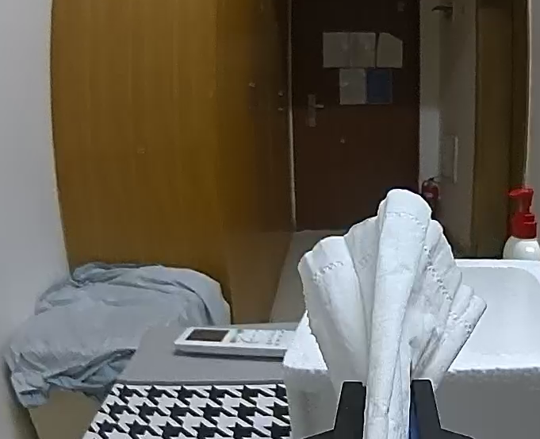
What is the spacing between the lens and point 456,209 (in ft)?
10.968

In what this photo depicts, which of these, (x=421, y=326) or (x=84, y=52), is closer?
(x=421, y=326)

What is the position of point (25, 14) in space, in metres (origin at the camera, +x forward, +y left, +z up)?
(1.309, 0.800, 0.643)

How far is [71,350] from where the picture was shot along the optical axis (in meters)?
1.161

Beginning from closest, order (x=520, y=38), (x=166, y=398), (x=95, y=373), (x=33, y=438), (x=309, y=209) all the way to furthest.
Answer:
(x=166, y=398), (x=95, y=373), (x=33, y=438), (x=520, y=38), (x=309, y=209)

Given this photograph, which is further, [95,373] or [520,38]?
[520,38]

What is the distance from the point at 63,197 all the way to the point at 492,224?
2444 millimetres

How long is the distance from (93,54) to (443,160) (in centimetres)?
291.8

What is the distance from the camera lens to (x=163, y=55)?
145.6cm

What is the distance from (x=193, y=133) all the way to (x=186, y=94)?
126 millimetres

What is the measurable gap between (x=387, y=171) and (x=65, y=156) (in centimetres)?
294.4

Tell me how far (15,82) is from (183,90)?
542mm

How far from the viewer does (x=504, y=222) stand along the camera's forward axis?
9.141 feet

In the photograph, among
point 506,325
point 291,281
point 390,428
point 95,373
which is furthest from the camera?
point 291,281

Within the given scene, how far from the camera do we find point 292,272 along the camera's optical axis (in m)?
3.167

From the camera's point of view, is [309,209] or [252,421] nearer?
[252,421]

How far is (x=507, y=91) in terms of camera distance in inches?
103.03

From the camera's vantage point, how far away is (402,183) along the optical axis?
13.073ft

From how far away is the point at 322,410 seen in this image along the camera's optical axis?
0.754ft

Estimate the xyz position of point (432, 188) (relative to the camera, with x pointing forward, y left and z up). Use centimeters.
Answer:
(378.1, -129.8, 26.2)

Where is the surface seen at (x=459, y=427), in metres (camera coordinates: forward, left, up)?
(0.214, -0.091, -0.104)

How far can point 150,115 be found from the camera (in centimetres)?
150.3

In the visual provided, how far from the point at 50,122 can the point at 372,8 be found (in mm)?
2999
